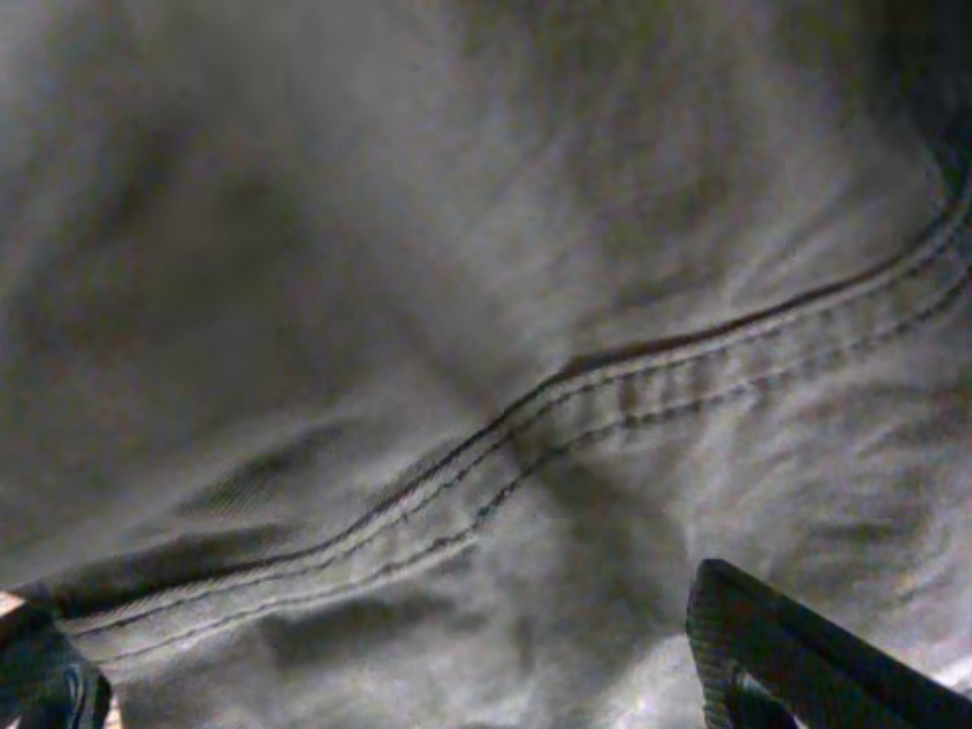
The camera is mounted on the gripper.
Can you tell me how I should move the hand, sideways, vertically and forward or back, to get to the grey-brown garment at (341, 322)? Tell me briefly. It's 0.4 in to the left, 1.3 in up and 0.9 in forward.
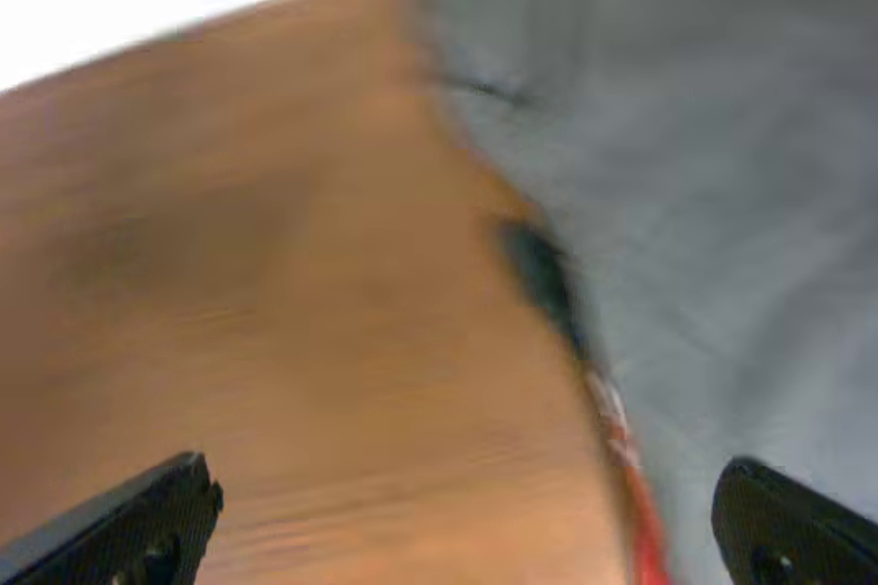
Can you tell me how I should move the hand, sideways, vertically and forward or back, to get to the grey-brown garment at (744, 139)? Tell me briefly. It's 6.6 in to the right, 0.7 in up and 10.2 in forward.
